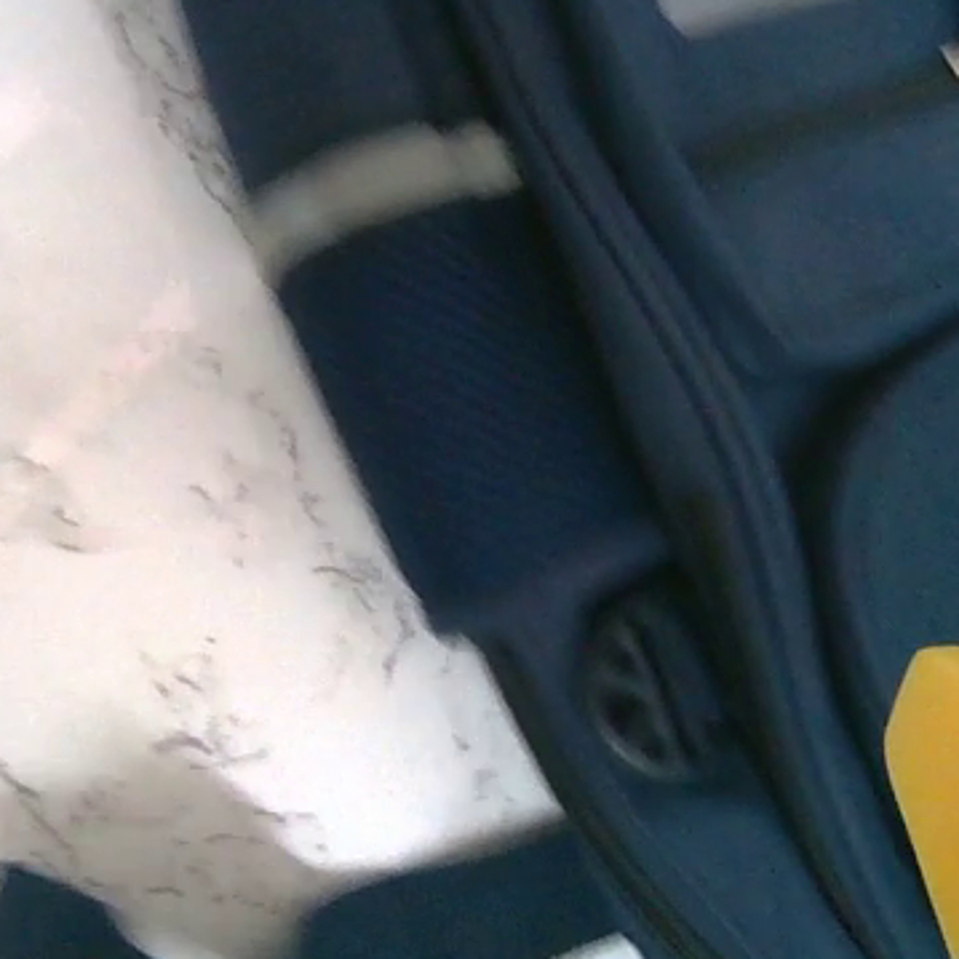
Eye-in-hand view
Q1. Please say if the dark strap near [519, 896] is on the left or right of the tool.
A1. right

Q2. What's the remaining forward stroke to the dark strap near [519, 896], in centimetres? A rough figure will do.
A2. 6 centimeters

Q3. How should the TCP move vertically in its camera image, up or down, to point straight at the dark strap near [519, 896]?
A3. down

